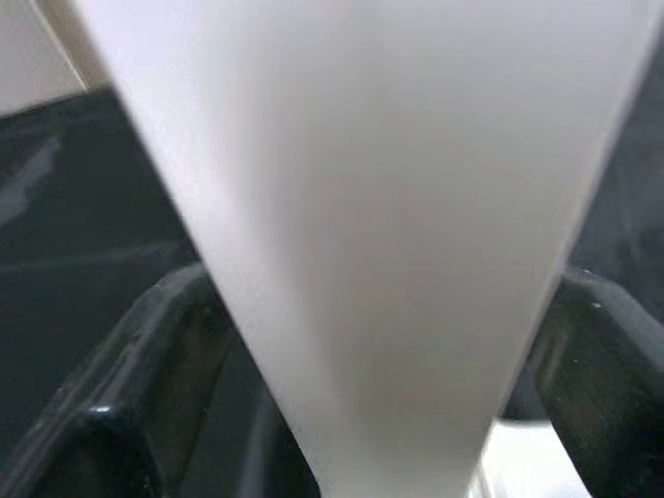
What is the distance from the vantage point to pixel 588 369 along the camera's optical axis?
6.8 centimetres

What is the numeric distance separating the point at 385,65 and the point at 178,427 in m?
0.059

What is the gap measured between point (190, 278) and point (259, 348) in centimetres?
1.8

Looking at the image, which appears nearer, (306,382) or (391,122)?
(391,122)

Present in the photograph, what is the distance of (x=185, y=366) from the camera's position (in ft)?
0.217

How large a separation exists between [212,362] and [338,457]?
0.032 meters

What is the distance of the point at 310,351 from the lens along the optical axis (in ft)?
0.212

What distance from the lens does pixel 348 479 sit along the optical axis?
0.088m

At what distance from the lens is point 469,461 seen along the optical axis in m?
0.082

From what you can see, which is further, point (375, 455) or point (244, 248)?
point (375, 455)

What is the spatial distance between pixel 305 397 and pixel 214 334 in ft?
0.064

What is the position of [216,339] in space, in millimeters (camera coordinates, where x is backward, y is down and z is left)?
(-74, 17, 22)

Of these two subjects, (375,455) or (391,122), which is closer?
(391,122)

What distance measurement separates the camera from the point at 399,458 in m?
0.079

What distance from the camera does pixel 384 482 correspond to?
0.086 meters

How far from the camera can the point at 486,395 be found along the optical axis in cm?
7.3

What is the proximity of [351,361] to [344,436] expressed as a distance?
0.072 feet

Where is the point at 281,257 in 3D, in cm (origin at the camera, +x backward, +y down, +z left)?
(-5.7, 0.2, 0.8)

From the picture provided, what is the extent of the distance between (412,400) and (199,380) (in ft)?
0.117

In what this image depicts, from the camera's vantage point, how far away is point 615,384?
0.205ft

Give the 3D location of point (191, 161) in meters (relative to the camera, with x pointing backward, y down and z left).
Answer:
(-0.054, -0.011, 0.019)
